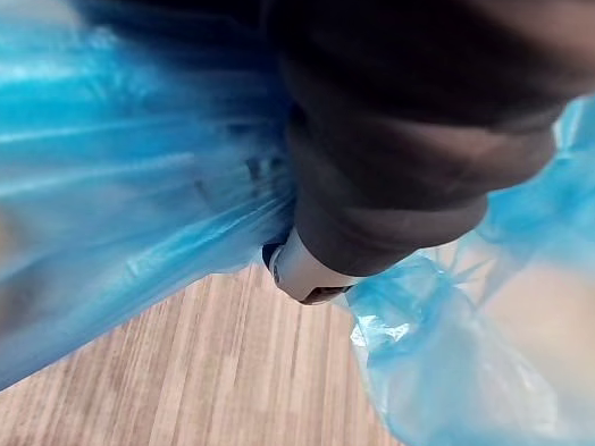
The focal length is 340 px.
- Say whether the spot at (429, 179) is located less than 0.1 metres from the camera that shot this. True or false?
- true
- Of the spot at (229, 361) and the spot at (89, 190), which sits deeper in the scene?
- the spot at (229, 361)
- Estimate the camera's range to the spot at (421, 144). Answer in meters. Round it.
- approximately 0.07 metres
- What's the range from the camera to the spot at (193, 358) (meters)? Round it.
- approximately 0.63 metres
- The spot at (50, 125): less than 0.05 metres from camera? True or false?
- false
